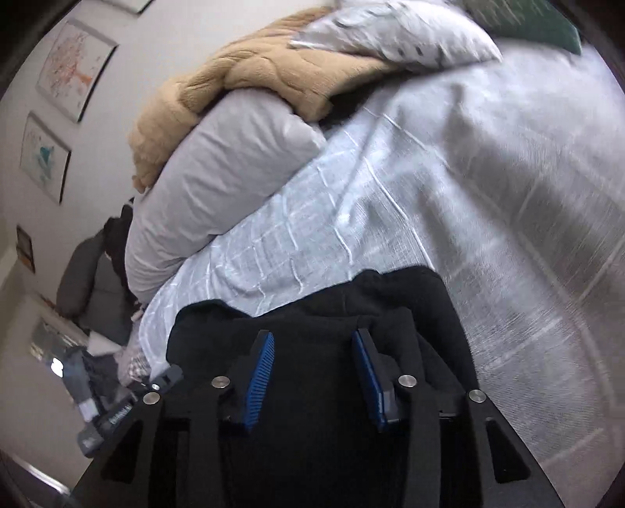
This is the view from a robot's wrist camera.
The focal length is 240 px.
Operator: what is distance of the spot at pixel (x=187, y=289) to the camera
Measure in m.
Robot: I'd say 0.475 m.
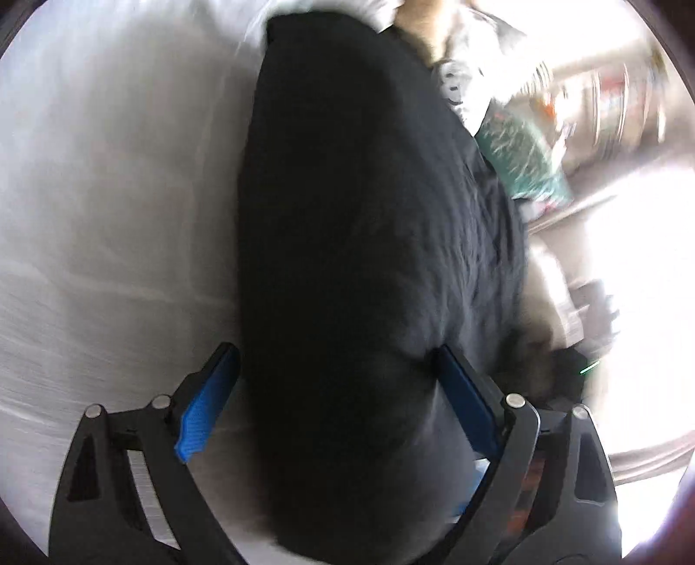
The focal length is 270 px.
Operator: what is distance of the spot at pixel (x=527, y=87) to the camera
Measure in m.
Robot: I'd say 0.709 m.
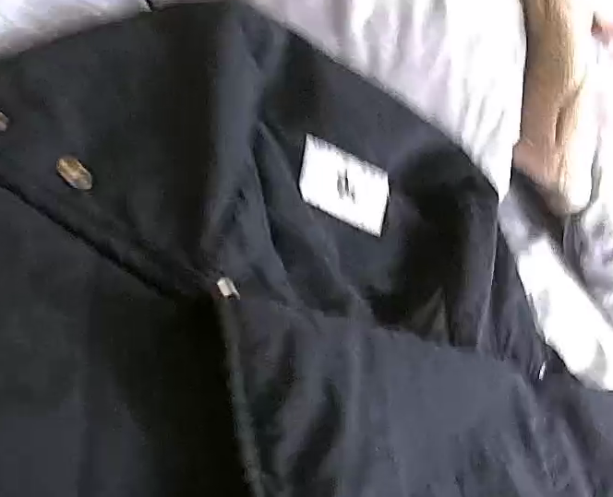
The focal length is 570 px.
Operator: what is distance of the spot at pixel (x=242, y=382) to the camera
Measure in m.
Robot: I'd say 0.198 m.
